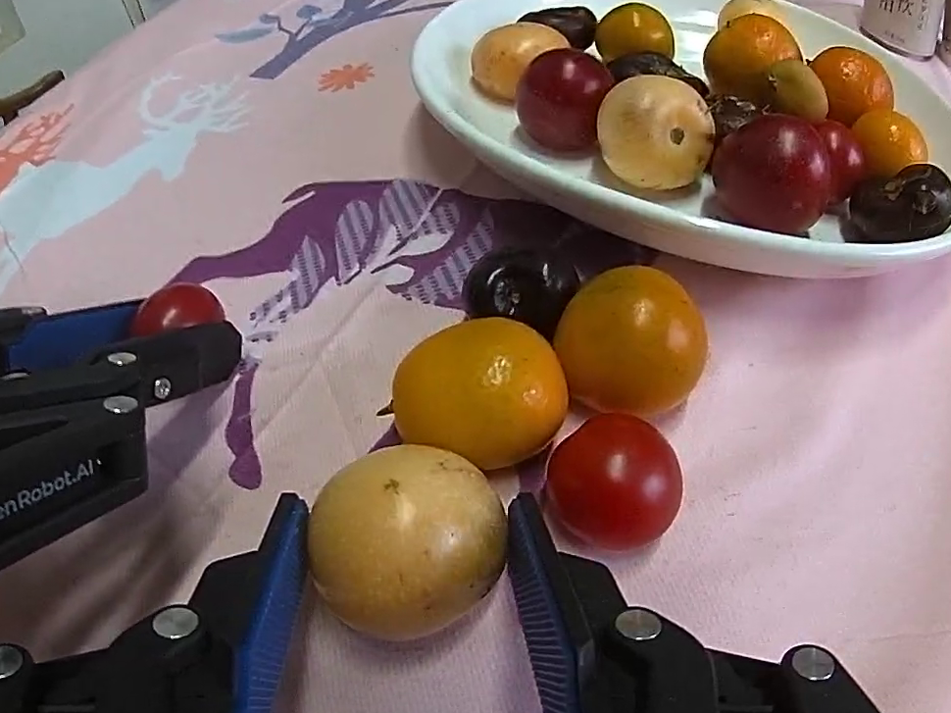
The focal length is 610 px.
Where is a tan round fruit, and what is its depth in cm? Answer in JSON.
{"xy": [408, 527], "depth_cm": 10.2}
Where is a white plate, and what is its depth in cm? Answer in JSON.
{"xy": [664, 221], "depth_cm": 14.4}
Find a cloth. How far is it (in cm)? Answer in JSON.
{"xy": [876, 527], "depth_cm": 11.5}
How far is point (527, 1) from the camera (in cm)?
27.8
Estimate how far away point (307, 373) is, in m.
0.177
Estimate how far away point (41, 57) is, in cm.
101.4
